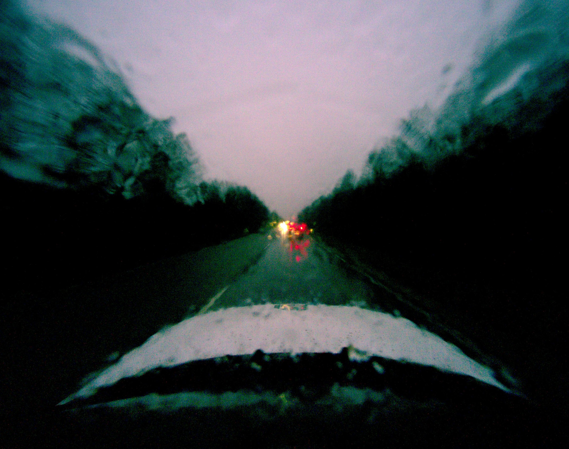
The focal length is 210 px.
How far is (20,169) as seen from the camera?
27.9 ft

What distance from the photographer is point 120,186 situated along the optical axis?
43.2 ft

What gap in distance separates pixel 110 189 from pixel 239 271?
11218 mm

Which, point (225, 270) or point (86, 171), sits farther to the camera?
point (86, 171)

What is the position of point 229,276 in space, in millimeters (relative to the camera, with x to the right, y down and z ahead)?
(-1829, 1617, 6592)

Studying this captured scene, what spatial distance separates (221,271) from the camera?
6891 mm

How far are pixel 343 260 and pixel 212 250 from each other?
7.59 meters

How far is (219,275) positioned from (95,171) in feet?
35.5

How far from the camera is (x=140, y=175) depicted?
1542cm

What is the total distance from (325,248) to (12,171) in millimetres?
13885

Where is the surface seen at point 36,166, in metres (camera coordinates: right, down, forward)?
(-11.17, -2.47, 9.44)

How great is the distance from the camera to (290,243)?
886 inches

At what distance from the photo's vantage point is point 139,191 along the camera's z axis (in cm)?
1485

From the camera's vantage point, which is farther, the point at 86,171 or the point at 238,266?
the point at 86,171

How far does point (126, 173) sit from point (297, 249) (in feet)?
51.4

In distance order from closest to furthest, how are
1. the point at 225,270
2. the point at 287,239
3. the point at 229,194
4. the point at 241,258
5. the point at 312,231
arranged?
the point at 225,270 → the point at 241,258 → the point at 287,239 → the point at 312,231 → the point at 229,194

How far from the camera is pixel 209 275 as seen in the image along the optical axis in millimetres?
6524

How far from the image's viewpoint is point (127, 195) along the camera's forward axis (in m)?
14.6

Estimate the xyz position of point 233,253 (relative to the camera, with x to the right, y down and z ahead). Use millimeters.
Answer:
(-2906, 1584, 11262)

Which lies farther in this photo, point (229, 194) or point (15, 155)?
point (229, 194)

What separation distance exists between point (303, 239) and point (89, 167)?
55.8 ft

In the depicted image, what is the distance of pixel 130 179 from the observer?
14.9 m

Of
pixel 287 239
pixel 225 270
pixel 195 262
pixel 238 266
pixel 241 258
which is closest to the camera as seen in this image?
pixel 225 270
